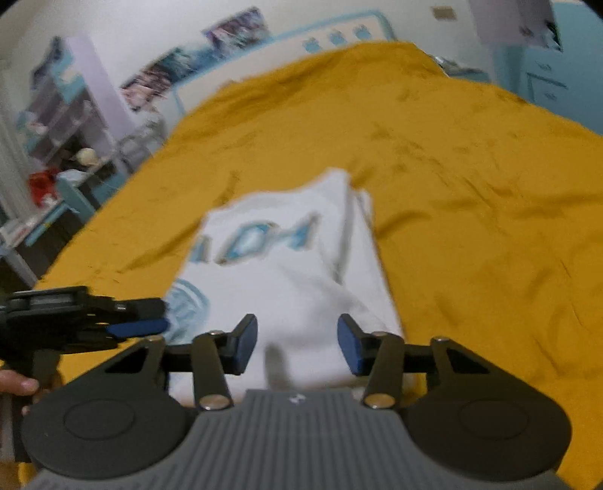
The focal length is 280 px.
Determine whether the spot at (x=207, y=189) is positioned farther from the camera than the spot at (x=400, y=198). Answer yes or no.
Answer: Yes.
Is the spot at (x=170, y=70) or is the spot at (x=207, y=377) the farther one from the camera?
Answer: Looks like the spot at (x=170, y=70).
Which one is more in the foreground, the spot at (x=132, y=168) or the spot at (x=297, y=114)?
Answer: The spot at (x=297, y=114) is closer to the camera.
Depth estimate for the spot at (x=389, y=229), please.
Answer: The depth is 28.5 centimeters.
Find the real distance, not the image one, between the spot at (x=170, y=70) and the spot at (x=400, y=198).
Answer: roughly 233.3 centimeters
